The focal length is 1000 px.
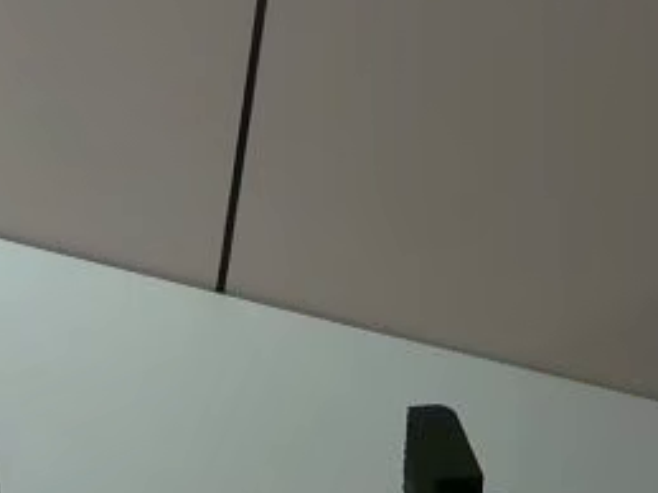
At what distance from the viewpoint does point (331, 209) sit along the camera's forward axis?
18.42 inches

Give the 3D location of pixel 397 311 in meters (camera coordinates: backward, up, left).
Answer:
(-0.493, -0.030, -0.031)

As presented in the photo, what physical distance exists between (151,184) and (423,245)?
13.1 centimetres

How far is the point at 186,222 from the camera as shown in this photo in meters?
0.48

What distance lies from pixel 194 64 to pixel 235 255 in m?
0.10

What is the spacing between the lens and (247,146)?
18.02 inches

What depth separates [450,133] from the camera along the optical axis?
1.431ft

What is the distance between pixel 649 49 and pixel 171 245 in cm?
23.4

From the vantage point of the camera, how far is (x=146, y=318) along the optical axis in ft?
1.57

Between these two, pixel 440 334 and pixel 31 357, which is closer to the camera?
pixel 31 357

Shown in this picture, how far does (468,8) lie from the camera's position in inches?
15.92

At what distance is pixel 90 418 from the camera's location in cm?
42.4

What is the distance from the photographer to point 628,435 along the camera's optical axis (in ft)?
1.58

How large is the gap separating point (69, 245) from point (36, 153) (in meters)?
0.05

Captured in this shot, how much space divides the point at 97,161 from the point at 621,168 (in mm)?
234

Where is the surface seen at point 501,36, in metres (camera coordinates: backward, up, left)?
(-0.408, 0.084, -0.068)

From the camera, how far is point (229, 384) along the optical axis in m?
0.46

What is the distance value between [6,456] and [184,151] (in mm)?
158

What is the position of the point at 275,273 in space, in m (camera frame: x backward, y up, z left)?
(-0.493, -0.013, 0.027)
